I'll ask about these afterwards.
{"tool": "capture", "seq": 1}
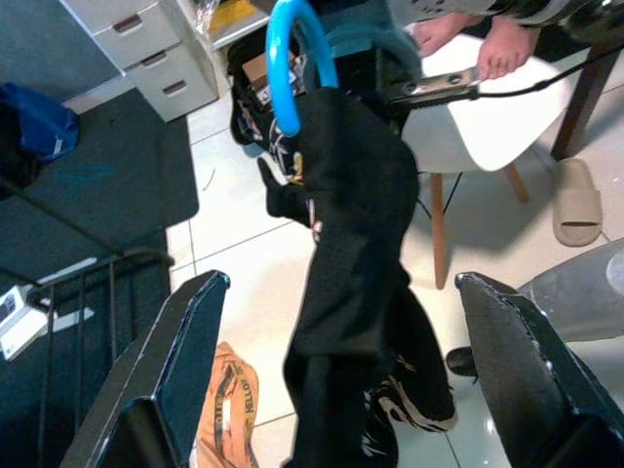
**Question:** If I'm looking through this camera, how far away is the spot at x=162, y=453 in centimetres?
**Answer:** Somewhere near 6.8 cm.

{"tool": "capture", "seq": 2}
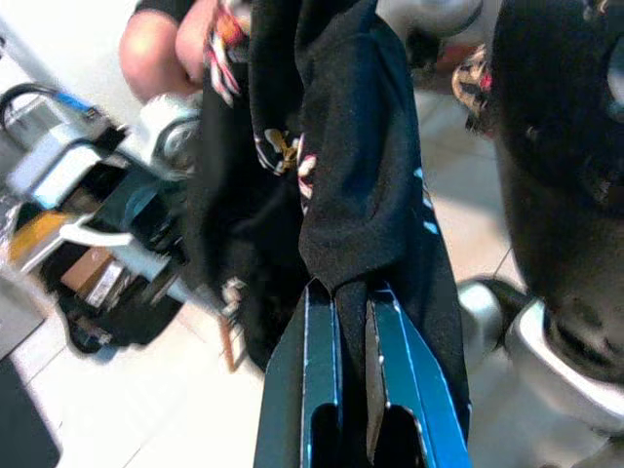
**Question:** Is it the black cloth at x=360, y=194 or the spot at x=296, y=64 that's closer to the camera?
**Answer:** That would be the black cloth at x=360, y=194.

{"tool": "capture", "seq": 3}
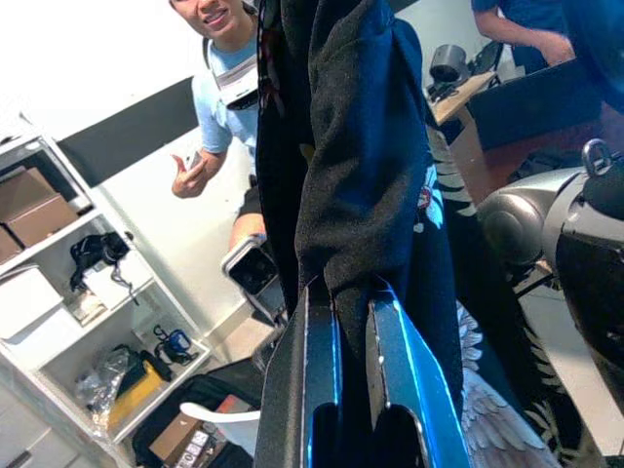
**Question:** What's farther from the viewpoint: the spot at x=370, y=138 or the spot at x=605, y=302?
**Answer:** The spot at x=605, y=302.

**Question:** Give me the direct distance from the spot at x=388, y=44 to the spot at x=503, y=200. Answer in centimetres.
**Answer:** Just about 23.7 cm.

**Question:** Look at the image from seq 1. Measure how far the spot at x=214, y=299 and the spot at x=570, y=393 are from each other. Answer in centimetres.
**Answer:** ~7.4 cm

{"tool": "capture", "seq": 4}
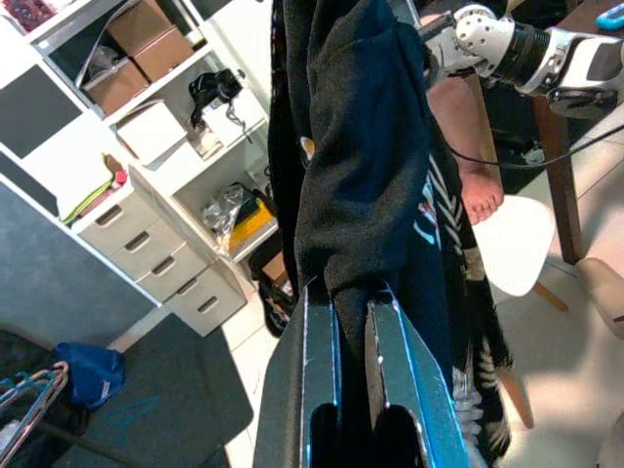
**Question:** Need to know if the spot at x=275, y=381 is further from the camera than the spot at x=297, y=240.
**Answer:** No

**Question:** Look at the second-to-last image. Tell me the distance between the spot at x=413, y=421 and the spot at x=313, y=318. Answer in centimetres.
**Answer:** Somewhere around 2.8 cm.

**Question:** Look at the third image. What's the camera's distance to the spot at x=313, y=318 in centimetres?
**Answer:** 8.1 cm.

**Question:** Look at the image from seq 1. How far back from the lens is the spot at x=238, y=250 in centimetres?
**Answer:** The camera is 124.9 cm from the spot at x=238, y=250.

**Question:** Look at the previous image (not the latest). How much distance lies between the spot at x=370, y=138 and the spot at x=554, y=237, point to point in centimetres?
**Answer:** The distance is about 21.5 cm.

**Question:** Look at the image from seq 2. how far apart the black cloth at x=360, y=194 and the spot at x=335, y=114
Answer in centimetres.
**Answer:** Somewhere around 2.7 cm.

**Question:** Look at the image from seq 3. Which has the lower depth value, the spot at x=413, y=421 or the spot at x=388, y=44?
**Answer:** the spot at x=413, y=421

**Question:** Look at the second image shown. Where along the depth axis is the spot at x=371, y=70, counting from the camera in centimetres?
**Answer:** About 11.7 cm from the camera.

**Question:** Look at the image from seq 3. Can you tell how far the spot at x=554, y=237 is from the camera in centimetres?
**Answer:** About 26.1 cm.

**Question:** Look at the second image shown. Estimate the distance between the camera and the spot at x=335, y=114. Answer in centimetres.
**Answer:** About 11.6 cm.

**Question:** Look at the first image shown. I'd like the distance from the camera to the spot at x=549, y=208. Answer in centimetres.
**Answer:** The depth is 106.7 cm.

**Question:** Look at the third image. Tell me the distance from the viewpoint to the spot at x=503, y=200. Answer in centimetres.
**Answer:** Roughly 30.9 cm from the viewpoint.

